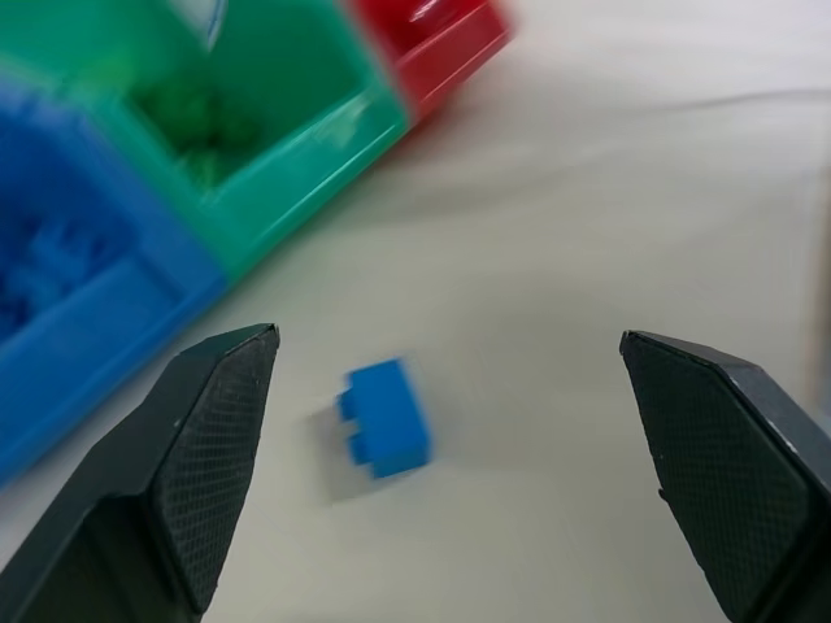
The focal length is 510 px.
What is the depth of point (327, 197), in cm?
21.8
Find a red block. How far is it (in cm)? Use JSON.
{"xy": [434, 44], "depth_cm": 26.0}
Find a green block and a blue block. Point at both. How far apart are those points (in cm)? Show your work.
Green block: pixel (249, 129), depth ≈ 27.4 cm
Blue block: pixel (391, 441), depth ≈ 15.5 cm
Offset in the image plane ≈ 16.1 cm
Depth offset = 27.4 - 15.5 = 11.9 cm
Distance = √(offset in the image plane² + depth offset²) = √(16.1² + 11.9²) = 20.0 cm
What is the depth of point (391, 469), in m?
0.161
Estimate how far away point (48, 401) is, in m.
0.147
